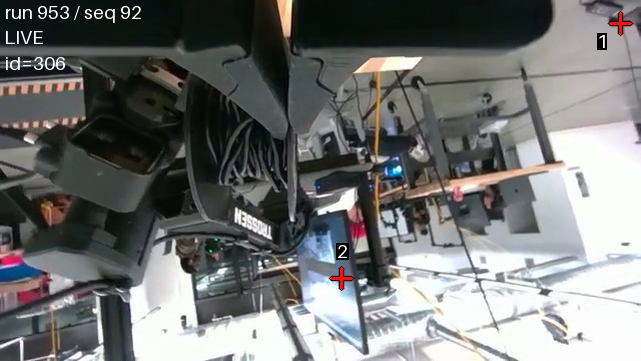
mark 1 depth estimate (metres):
2.2
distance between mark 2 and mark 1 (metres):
2.7
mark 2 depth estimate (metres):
1.0
